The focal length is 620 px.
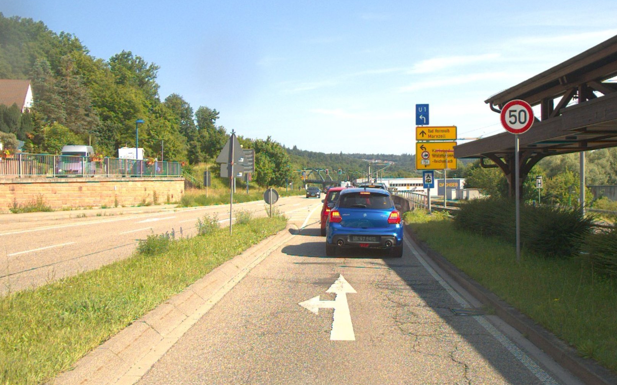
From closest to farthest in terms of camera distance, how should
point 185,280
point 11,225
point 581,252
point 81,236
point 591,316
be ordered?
point 591,316, point 185,280, point 581,252, point 81,236, point 11,225

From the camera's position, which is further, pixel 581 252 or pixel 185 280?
pixel 581 252

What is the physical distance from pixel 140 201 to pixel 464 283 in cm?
2984

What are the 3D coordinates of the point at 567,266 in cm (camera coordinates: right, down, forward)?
(445, 121, 1052)

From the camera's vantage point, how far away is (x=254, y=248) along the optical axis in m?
13.6

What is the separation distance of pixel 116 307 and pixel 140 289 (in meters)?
0.80

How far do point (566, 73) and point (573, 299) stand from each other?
31.6ft

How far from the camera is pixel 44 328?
5705mm

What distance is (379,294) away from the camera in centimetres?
861

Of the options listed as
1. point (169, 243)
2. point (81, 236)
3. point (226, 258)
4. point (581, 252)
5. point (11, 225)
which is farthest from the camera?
point (11, 225)

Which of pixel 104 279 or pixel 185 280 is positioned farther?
pixel 185 280

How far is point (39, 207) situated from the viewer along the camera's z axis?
27.3m

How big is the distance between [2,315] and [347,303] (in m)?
3.94

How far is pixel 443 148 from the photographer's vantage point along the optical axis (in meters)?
27.1

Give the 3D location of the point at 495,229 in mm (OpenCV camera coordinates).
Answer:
(5052, 951, 16626)

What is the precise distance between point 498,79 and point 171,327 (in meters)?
7.59

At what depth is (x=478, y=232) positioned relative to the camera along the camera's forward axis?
16.2 metres

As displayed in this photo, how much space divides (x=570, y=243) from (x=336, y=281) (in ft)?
16.6

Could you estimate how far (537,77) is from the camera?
16867mm

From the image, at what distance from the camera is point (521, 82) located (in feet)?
57.8

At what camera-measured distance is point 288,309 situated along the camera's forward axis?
24.7ft

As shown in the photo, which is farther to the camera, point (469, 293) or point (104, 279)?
point (469, 293)

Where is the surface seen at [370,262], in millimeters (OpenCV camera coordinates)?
(1221, 1325, 12210)
